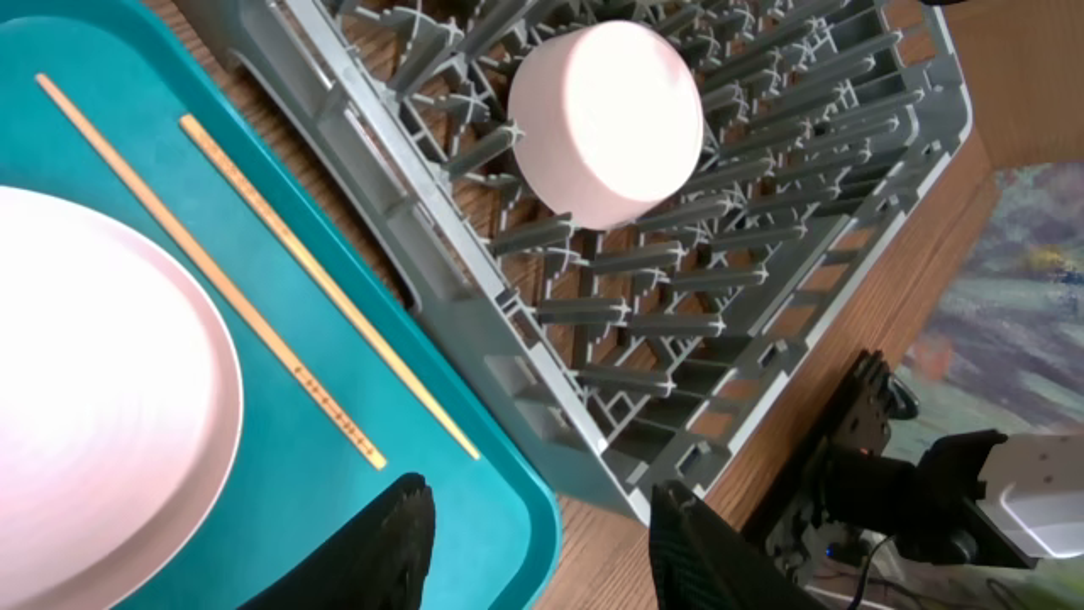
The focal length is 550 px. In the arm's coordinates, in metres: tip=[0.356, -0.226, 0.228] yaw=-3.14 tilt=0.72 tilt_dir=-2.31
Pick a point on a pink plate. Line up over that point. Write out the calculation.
Pink plate: at (119, 356)
Going straight down, the gripper lands at: (322, 388)
Offset right in the picture ≈ -0.087 m
Offset up in the picture ≈ 0.017 m
Picture right, in the arm's axes = (cos(yaw), sin(yaw)) = (cos(-3.14), sin(-3.14)) = (-1.000, -0.002)
Picture up, in the arm's axes = (-sin(yaw), cos(yaw)) = (0.002, -1.000)
Move = offset right × picture right + offset up × picture up = -0.087 × (-1.000, -0.002) + 0.017 × (0.002, -1.000) = (0.087, -0.017) m
New position = tip + move = (0.356, -0.226) + (0.087, -0.017) = (0.443, -0.243) m
Distance to move = √(0.087² + (-0.017)²) = 0.089 m
Lined up already (within 0.02 m)? 0.089 ≥ 0.02, so no
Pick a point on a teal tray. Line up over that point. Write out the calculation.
Teal tray: at (302, 482)
Going straight down, the gripper lands at: (322, 388)
Offset right in the picture ≈ -0.007 m
Offset up in the picture ≈ -0.049 m
Picture right, in the arm's axes = (cos(yaw), sin(yaw)) = (cos(-3.14), sin(-3.14)) = (-1.000, -0.002)
Picture up, in the arm's axes = (-sin(yaw), cos(yaw)) = (0.002, -1.000)
Move = offset right × picture right + offset up × picture up = -0.007 × (-1.000, -0.002) + (-0.049) × (0.002, -1.000) = (0.007, 0.049) m
New position = tip + move = (0.356, -0.226) + (0.007, 0.049) = (0.363, -0.177) m
Distance to move = √(0.007² + 0.049²) = 0.049 m
Lined up already (within 0.02 m)? 0.049 ≥ 0.02, so no
